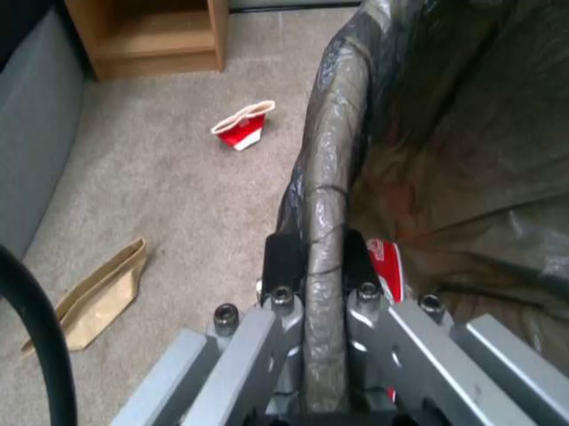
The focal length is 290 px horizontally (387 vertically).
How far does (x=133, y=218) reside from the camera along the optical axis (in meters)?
0.622

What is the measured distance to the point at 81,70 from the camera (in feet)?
2.904

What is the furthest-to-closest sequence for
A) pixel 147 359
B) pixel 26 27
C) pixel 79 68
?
1. pixel 79 68
2. pixel 26 27
3. pixel 147 359

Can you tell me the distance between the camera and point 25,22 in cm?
62.2

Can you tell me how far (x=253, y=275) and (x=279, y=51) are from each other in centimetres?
65.3

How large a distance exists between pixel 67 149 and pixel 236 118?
40.2 centimetres

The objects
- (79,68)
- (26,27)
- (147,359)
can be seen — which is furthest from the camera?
(79,68)

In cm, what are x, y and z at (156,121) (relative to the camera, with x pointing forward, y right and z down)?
(78.6, -34.4, -19.5)

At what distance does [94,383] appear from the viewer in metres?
0.460

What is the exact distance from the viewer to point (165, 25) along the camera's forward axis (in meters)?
0.963

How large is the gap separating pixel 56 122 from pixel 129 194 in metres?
0.206

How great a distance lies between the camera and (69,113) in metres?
0.698

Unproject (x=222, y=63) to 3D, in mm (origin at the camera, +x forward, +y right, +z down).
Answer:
(920, -194, -369)

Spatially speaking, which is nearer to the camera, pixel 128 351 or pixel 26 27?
pixel 128 351

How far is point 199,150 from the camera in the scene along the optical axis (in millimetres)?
737

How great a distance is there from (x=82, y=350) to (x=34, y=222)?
0.807 feet

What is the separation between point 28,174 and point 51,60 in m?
0.224

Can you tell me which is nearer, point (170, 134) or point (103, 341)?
point (103, 341)

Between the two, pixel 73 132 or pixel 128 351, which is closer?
pixel 128 351

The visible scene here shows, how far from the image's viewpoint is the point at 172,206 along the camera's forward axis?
63.8cm

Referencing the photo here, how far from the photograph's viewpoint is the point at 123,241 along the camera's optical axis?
59.6cm

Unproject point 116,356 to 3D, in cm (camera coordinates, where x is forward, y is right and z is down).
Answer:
(48.2, -27.9, 17.5)

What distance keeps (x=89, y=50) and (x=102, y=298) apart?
2.106 feet
